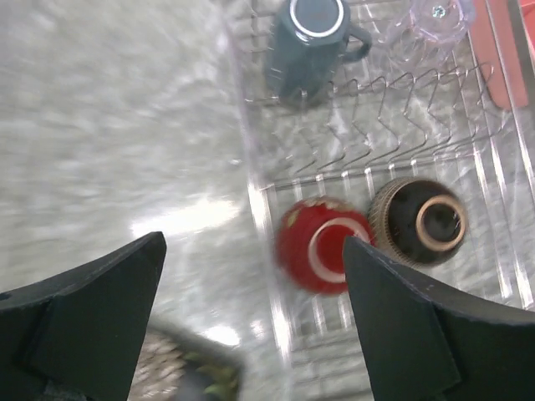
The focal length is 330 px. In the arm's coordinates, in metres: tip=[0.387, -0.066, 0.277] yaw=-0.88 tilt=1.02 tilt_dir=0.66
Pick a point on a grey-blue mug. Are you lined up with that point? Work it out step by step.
Grey-blue mug: pixel (311, 29)
Spot straight below the gripper: (250, 244)
Error right in the image ~ 0.049 m
Error up in the image ~ 0.186 m
Image right, in the arm's axes = (cos(yaw), sin(yaw)) = (cos(-0.88), sin(-0.88)) = (0.637, -0.771)
Image up, in the arm's axes = (-sin(yaw), cos(yaw)) = (0.771, 0.637)
Move = error right * image right + error up * image up = 0.049 * (0.637, -0.771) + 0.186 * (0.771, 0.637) = (0.175, 0.081) m
New position = tip + move = (0.387, -0.066) + (0.175, 0.081) = (0.562, 0.015) m
Distance to move = sqrt(0.175**2 + 0.081**2) = 0.193 m
Lined up (within 0.02 m)? 0.193 >= 0.02, so no
